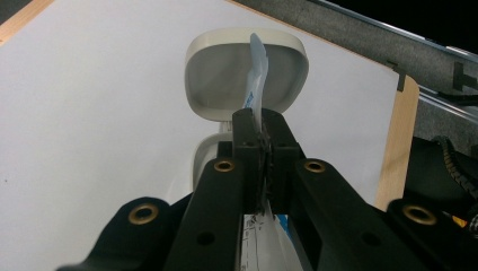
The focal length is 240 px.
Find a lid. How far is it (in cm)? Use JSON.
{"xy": [218, 55], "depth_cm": 13.4}
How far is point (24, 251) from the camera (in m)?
0.226
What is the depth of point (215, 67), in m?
0.144
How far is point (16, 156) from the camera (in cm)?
25.9
